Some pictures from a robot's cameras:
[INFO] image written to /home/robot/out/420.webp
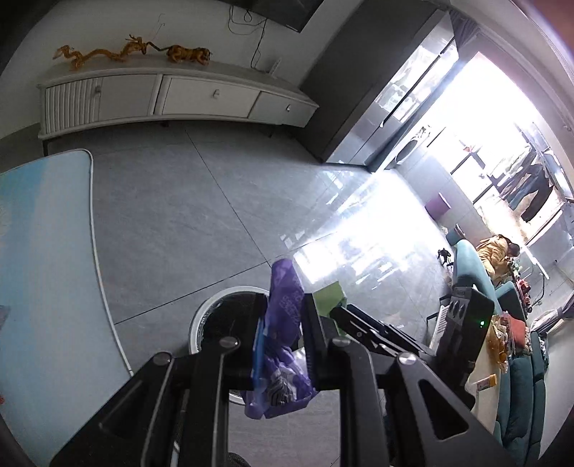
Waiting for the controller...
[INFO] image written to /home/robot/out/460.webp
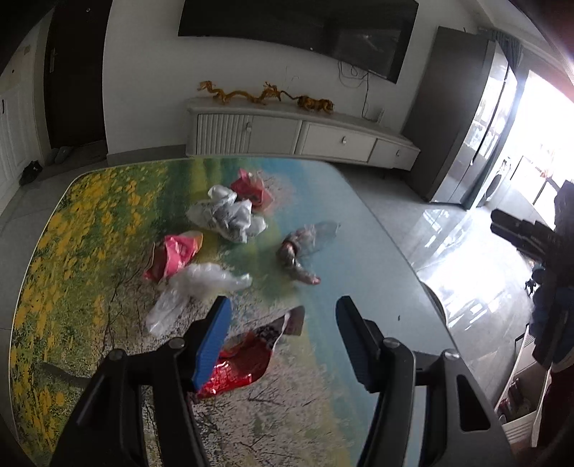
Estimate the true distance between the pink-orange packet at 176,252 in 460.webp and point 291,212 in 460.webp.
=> A string stretched from the pink-orange packet at 176,252 in 460.webp to point 291,212 in 460.webp would measure 18 cm.
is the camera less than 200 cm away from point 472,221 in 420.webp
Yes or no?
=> no
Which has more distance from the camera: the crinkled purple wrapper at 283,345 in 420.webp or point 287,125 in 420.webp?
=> Between point 287,125 in 420.webp and the crinkled purple wrapper at 283,345 in 420.webp, the more distant from the lens is point 287,125 in 420.webp.
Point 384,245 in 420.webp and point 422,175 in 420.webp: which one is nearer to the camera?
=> Between point 422,175 in 420.webp and point 384,245 in 420.webp, the nearer to the camera turns out to be point 384,245 in 420.webp.
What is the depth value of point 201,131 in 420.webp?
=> Point 201,131 in 420.webp lies at roughly 117 cm from the camera.
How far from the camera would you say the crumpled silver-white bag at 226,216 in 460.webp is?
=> The camera's distance to the crumpled silver-white bag at 226,216 in 460.webp comes out to 24 cm.
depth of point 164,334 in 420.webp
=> Point 164,334 in 420.webp lies at roughly 53 cm from the camera.
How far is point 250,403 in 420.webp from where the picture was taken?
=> In camera coordinates, point 250,403 in 420.webp has a depth of 9 cm.
